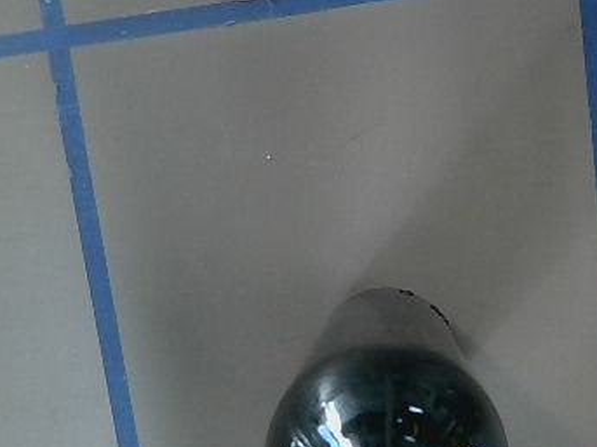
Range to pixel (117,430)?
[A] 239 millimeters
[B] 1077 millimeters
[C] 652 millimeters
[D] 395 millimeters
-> [D] 395 millimeters
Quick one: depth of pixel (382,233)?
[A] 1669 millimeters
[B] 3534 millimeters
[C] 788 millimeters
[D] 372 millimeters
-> [D] 372 millimeters
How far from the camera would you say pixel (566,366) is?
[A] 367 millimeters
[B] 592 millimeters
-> [A] 367 millimeters
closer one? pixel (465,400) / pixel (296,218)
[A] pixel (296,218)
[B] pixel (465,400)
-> [B] pixel (465,400)
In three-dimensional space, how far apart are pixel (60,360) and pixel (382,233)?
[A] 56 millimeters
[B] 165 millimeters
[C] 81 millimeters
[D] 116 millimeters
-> [B] 165 millimeters
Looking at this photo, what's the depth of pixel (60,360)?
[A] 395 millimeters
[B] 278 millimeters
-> [A] 395 millimeters
